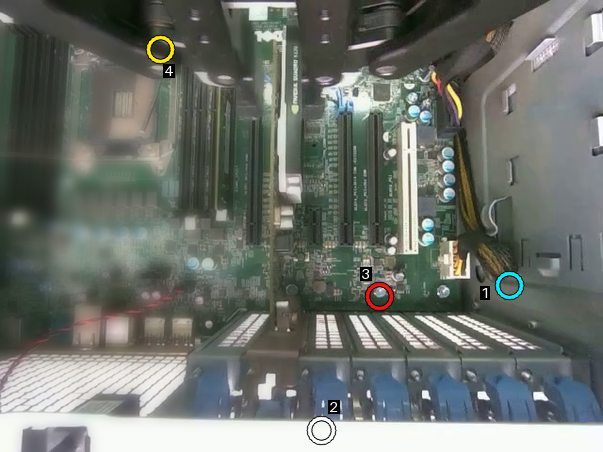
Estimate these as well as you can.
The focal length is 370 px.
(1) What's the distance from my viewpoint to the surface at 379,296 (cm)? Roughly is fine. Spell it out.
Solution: twenty-five centimetres
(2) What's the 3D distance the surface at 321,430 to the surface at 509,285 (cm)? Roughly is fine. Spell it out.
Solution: fifteen centimetres
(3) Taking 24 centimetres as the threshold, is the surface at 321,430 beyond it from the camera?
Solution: no
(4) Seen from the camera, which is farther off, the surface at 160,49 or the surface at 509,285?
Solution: the surface at 509,285
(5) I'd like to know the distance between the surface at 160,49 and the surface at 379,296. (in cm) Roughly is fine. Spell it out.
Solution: twenty centimetres
